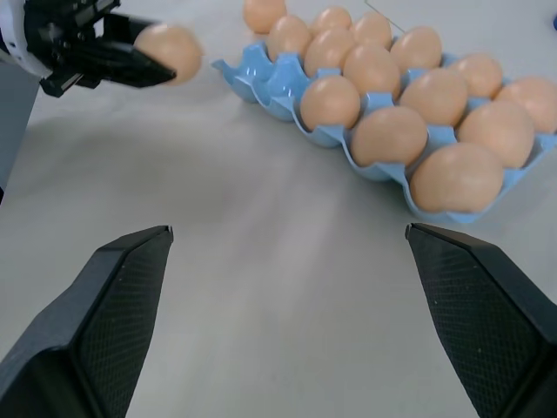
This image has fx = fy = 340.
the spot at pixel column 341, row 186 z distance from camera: 0.235 metres.
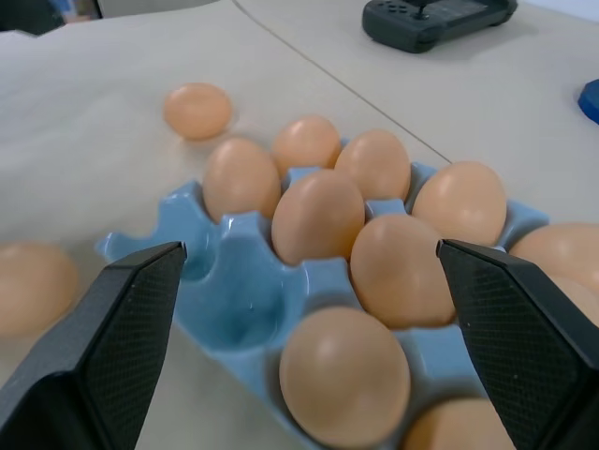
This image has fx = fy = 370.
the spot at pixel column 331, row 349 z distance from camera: 0.109 metres.
